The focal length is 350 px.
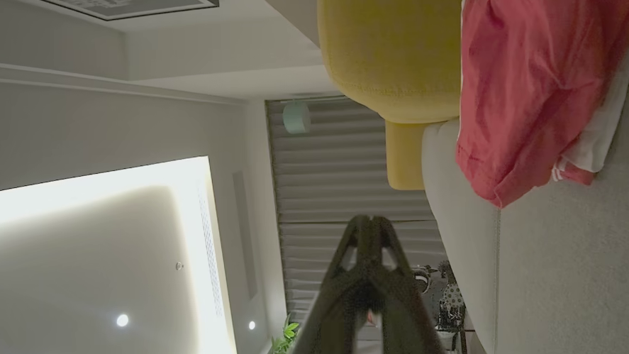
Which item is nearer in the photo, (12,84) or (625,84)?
(625,84)

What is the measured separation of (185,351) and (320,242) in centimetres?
172.5

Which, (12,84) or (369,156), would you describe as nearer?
(12,84)

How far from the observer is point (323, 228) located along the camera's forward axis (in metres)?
4.076

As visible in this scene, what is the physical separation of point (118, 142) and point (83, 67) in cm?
70.3

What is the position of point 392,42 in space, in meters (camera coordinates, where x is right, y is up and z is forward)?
(0.132, 0.228, 0.591)

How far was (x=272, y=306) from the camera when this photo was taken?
4.376 meters

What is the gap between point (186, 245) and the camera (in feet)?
10.628

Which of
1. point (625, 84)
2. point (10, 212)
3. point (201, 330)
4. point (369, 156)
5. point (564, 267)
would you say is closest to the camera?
point (625, 84)

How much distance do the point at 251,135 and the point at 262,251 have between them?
1.374 meters

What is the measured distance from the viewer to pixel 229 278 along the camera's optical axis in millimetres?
3968

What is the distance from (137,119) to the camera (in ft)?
9.529

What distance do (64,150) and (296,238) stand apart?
7.961 ft

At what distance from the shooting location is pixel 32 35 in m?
1.872

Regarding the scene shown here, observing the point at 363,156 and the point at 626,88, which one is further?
the point at 363,156

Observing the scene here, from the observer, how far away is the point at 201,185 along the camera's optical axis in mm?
3549

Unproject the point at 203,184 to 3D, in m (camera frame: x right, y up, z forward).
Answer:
(-1.046, -0.081, 3.559)

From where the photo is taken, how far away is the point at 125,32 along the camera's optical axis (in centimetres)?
215.8

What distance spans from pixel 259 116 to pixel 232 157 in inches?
21.52

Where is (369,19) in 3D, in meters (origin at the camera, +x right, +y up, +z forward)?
(0.092, 0.263, 0.592)

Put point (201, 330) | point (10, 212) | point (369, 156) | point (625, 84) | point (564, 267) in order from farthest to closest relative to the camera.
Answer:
point (369, 156) → point (201, 330) → point (10, 212) → point (564, 267) → point (625, 84)

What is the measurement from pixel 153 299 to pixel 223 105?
7.061 ft

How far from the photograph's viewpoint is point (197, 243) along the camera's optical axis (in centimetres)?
339.5
